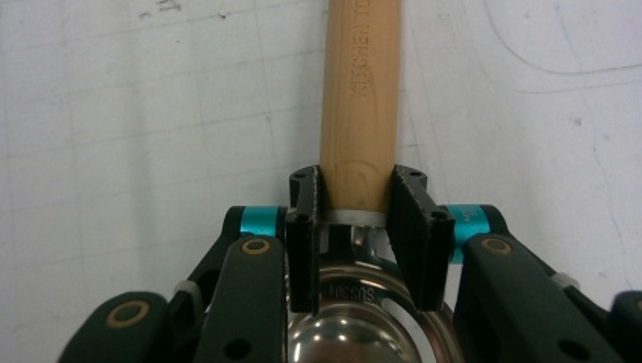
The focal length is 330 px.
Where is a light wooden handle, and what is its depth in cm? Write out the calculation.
Position in the image: (364, 32)
Endpoints: (323, 103), (397, 106)
Size in pixels = √((397 − 323)² + (106 − 103)²) = 74 px
Physical size ≈ 2.0 cm
Depth = focal length × physical size ÷ size in pixels = 330 × 2.0 ÷ 74 = 8.9 cm
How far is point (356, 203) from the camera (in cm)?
8.5
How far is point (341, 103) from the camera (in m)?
0.087
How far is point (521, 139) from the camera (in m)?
0.110
